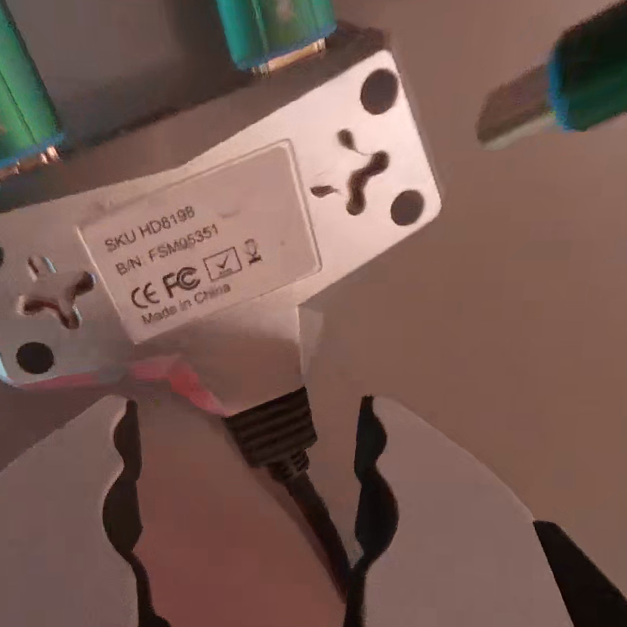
**Question:** Do you think the point at (x=180, y=423) or the silver HDMI switch near (x=193, y=251) is closer to the camera?
**Answer:** silver HDMI switch near (x=193, y=251)

**Question:** Do you think the point at (x=195, y=377) or the point at (x=420, y=282) is closer to the camera?
**Answer:** point at (x=195, y=377)

**Question:** Do you think the point at (x=547, y=620) or the point at (x=226, y=258) is closer to the camera?
**Answer:** point at (x=547, y=620)

